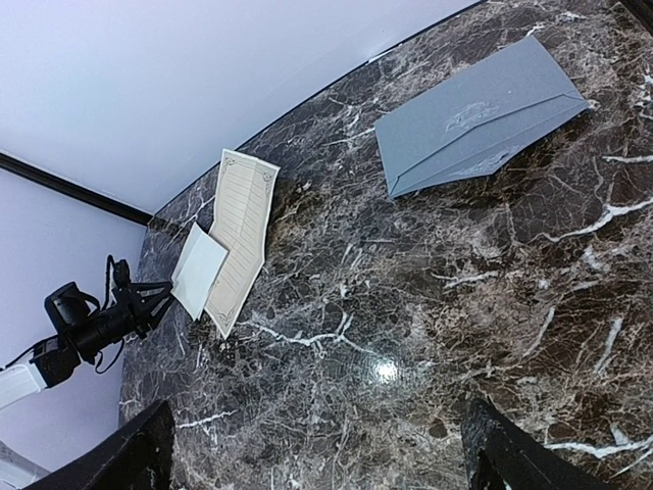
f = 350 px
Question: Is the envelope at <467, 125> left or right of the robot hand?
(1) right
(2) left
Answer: (1) right

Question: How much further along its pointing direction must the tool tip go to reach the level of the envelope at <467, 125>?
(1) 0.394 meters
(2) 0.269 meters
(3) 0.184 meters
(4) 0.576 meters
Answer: (2) 0.269 meters

